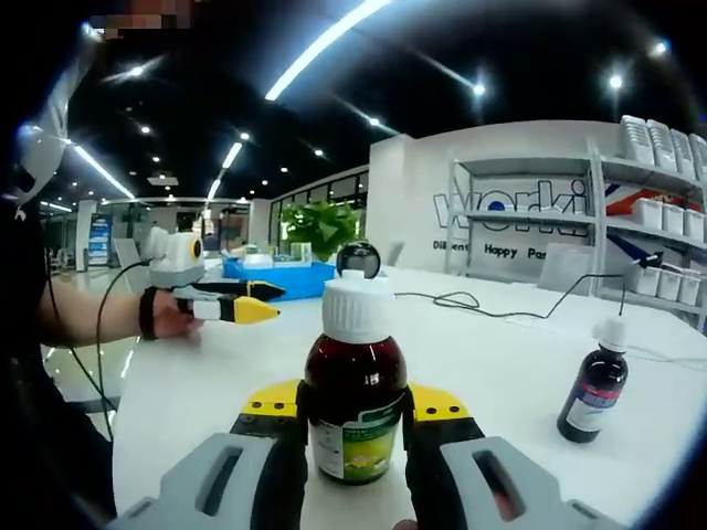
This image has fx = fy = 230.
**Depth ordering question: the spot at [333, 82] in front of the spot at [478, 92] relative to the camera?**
no

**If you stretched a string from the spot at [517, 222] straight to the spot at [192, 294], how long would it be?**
around 270cm

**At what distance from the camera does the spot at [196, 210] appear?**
around 501cm

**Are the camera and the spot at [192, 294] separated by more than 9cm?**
yes

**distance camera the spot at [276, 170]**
around 500cm

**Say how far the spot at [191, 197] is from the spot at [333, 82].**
around 523cm

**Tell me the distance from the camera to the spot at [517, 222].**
around 209cm

